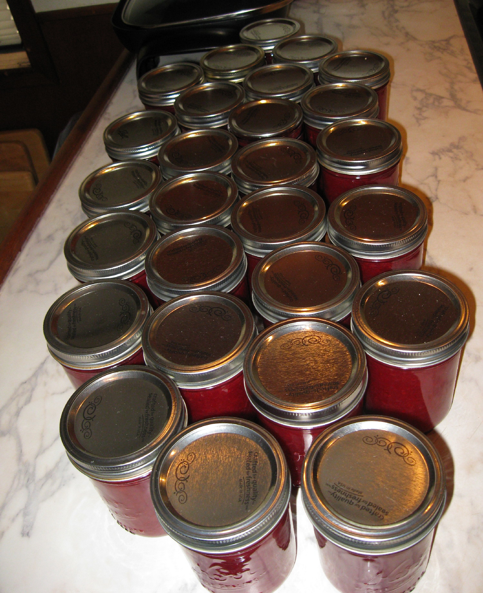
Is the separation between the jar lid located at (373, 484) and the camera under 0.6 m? yes
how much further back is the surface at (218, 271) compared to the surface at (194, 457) approx. 0.088 m
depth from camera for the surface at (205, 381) approx. 0.449 m
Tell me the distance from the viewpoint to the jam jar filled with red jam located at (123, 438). approx. 0.431 m
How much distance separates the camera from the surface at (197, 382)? approx. 0.449 m
